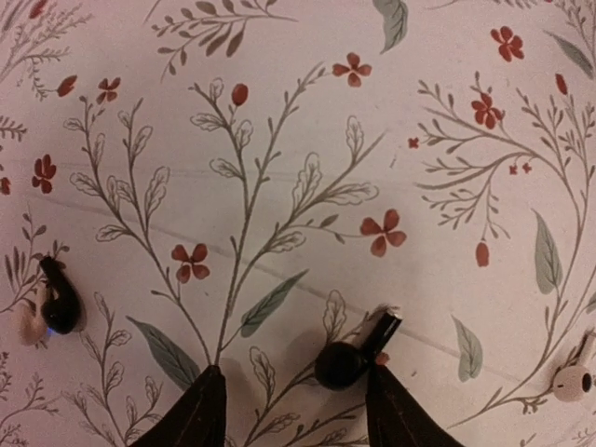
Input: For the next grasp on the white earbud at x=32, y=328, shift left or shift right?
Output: left
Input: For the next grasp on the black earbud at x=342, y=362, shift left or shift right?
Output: right
